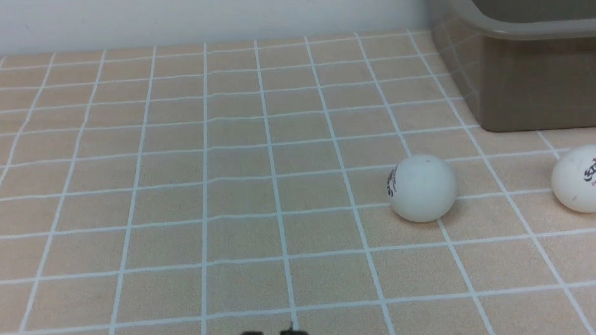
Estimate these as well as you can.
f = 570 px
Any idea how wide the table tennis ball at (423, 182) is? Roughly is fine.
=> 4 centimeters
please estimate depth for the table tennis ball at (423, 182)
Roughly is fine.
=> 32 centimeters
